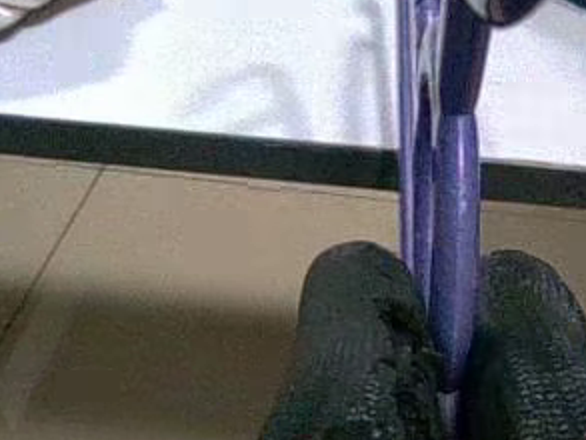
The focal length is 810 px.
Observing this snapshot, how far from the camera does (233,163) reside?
25.0 centimetres

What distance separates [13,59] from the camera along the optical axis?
0.278m

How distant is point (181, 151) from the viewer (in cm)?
25.1

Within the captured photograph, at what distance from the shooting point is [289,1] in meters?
0.304

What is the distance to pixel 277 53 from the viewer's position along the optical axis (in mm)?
278

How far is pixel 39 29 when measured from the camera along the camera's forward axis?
0.293m

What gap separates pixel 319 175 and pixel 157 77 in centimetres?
6.6

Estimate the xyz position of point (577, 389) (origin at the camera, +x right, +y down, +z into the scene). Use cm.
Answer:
(2.3, 1.4, 6.4)

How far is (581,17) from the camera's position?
0.292 meters

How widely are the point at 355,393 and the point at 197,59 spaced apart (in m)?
0.227

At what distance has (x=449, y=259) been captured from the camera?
0.077 metres

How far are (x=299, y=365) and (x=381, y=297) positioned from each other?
1.1 centimetres

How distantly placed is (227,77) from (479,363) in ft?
0.685

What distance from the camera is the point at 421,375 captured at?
0.067 m

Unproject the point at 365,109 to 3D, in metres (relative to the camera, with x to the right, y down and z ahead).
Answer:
(0.023, -0.035, 0.252)

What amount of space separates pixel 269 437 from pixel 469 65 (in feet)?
0.121

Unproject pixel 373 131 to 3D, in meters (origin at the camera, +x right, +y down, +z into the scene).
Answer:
(0.025, -0.027, 0.243)
